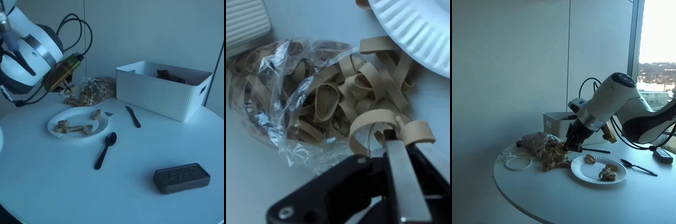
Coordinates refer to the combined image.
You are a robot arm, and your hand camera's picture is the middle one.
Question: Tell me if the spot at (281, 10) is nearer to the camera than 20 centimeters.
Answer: no

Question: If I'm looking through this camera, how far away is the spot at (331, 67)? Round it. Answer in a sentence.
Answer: It's about 28 centimeters away.

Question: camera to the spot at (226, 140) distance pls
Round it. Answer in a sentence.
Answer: That's 65 centimeters.

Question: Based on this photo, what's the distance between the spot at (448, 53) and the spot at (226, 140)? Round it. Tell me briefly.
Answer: Close to 62 centimeters.

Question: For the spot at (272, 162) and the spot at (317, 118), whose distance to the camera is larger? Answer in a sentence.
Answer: The spot at (272, 162) is more distant.

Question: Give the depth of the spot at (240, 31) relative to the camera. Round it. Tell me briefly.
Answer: Around 31 centimeters.

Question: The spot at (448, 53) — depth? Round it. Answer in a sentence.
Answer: That's 19 centimeters.

